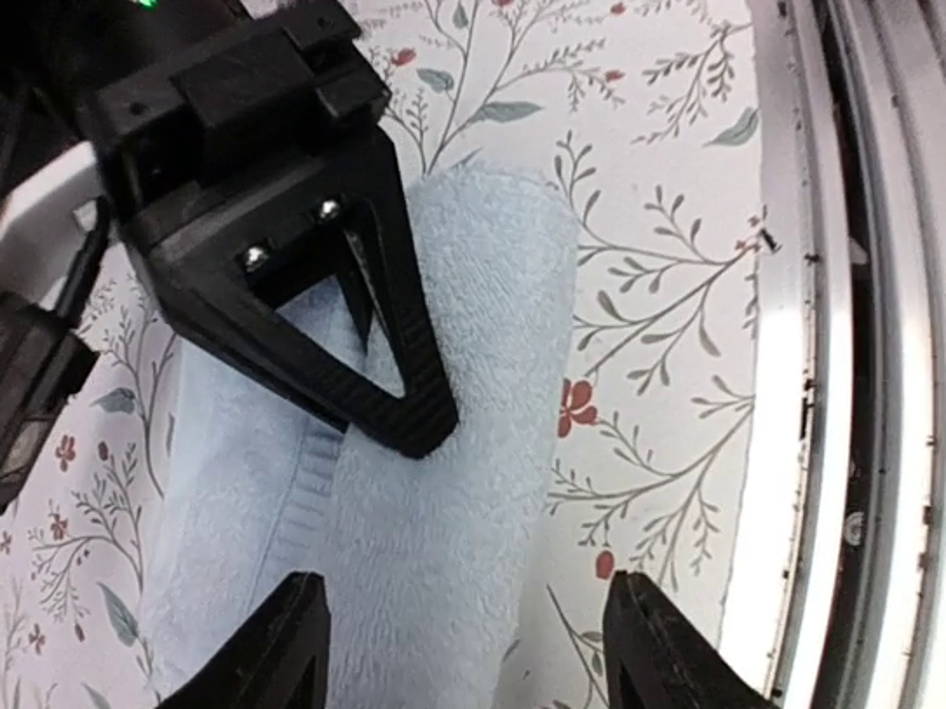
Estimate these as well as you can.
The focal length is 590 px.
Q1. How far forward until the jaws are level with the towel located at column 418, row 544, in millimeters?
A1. About 35 millimeters.

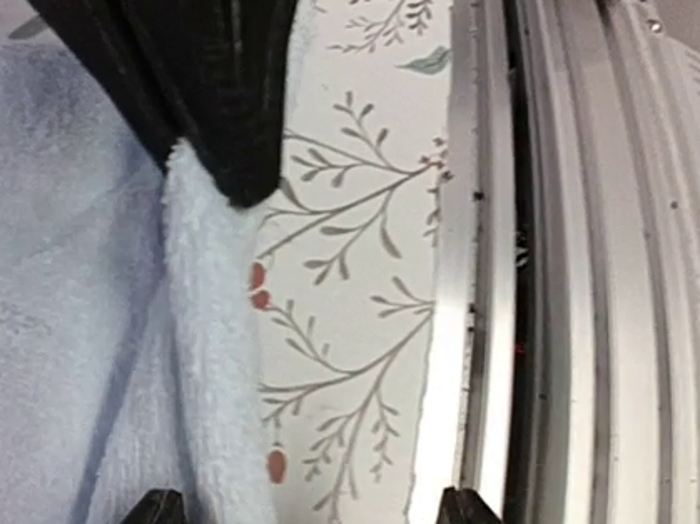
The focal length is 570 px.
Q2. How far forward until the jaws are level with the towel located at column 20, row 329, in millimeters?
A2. About 39 millimeters.

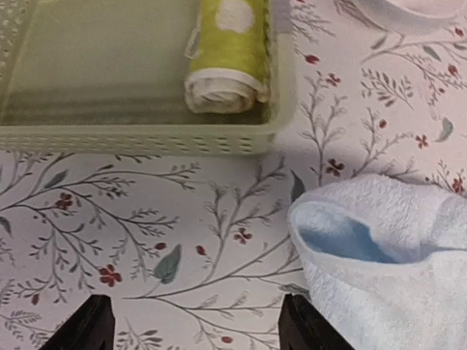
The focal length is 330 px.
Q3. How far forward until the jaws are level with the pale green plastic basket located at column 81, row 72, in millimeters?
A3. About 241 millimeters.

